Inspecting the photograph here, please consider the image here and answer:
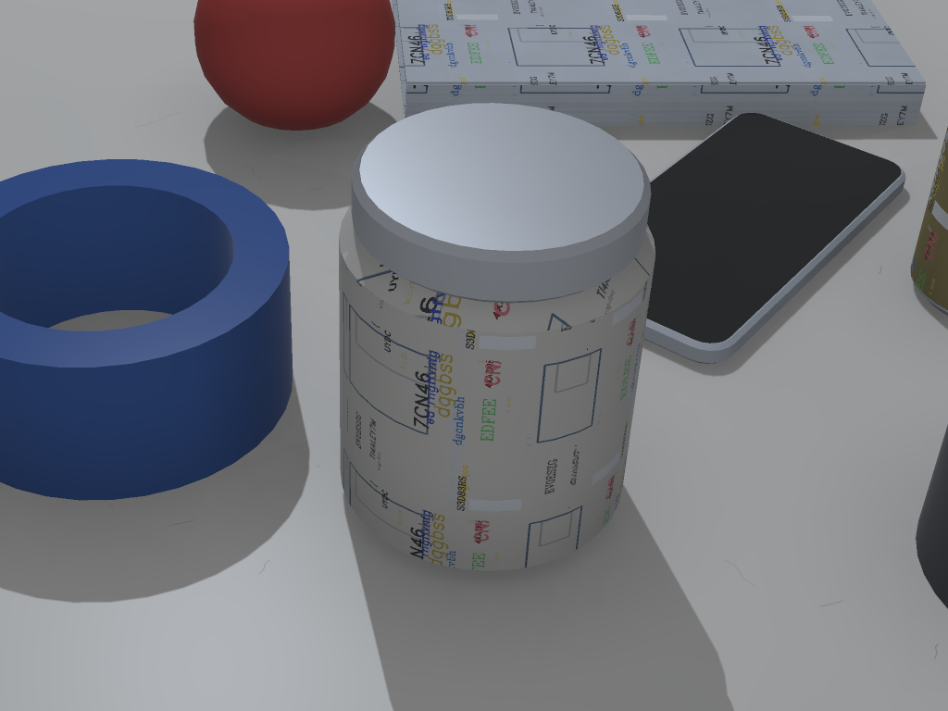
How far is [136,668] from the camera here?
0.40 metres

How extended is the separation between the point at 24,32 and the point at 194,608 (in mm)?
351

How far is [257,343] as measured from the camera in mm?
444

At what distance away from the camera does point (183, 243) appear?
495mm

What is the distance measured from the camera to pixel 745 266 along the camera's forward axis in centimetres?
53.9

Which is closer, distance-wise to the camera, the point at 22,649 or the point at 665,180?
the point at 22,649

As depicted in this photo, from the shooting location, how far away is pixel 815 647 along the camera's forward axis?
0.41m

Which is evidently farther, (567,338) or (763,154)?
(763,154)

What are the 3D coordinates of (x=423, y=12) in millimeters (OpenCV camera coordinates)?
(-21, -145, 660)

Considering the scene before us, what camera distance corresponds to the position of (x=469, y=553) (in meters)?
0.42

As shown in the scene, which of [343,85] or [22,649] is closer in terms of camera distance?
[22,649]

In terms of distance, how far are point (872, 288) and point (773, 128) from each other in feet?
0.33

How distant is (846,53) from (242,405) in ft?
1.08

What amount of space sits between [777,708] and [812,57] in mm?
333

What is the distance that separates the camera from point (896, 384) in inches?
19.81

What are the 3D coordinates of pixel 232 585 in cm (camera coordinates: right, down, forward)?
(-6.5, 6.2, 41.9)

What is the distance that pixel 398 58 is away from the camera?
0.67m
